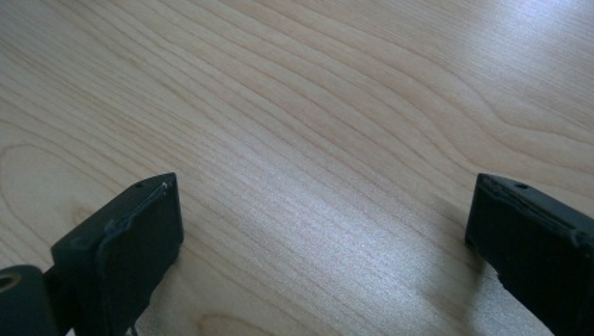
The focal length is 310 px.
Out of point (261, 265) and point (356, 115), closest to the camera is point (261, 265).
The estimated depth of point (572, 181) from the camera is 4.2 in.
Seen from the camera, point (457, 290) lies at a depth of 3.6 in.
The depth at point (345, 133) is 4.6 in.
Measured from the camera, point (325, 256) is 3.8 in away.
In this image, the depth of point (98, 107) is roughly 4.8 in.
